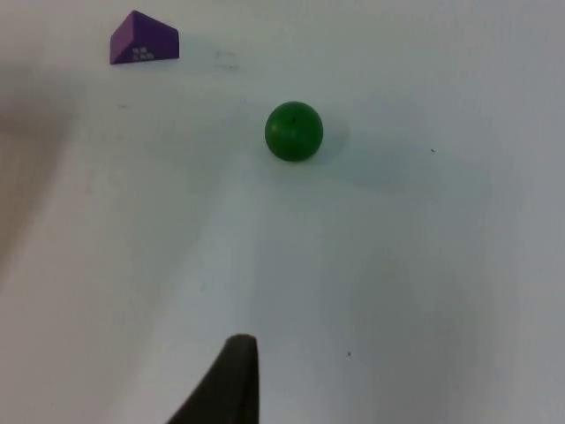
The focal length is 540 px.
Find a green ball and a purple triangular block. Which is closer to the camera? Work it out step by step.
Green ball: pixel (293, 132), depth ≈ 38.8 cm
Purple triangular block: pixel (143, 40), depth ≈ 44.0 cm
Compare the depths: 38.8 < 44.0
Closer to the camera: green ball
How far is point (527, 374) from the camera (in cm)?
35.6
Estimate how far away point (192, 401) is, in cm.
8.8
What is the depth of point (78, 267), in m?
0.40
